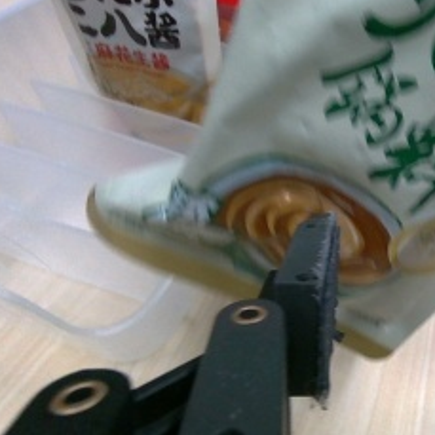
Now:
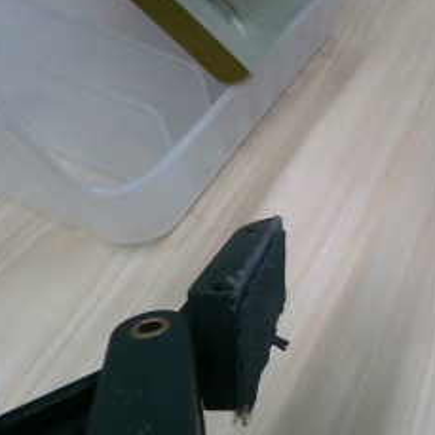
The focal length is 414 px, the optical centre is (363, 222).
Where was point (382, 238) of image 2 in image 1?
hidden
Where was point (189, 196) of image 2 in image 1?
[181, 309]
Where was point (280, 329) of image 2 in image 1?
hidden
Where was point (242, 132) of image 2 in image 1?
hidden
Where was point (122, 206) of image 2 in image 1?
[120, 338]
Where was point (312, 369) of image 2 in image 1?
out of view
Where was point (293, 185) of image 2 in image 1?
hidden
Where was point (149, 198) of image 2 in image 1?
[143, 326]
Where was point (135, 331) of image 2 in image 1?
on the gripper
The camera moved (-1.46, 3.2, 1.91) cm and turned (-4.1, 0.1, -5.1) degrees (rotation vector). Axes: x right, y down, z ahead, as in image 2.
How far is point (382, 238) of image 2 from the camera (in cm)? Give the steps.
Match in image 1: hidden, so can't triangulate
Depth by eye ~ 20.8 cm
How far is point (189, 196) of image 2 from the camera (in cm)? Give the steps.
Match in image 1: (181, 309)
Lens distortion: small
Corrected for the turn = (181, 309) rotated by (4.1, -0.1, 5.1) degrees = (176, 262)
Disparity in y = 262 - 196 = 66 px
Pixels from centre = 262 - 222 = 40 px
Depth = (focal length * move down - pixels from centre * move ahead) / disparity = (414 * 3.2 - 40 * 1.91) / 66 = (1324.8 - 76.4) / 66 = 1248.4 / 66 = 18.9 cm
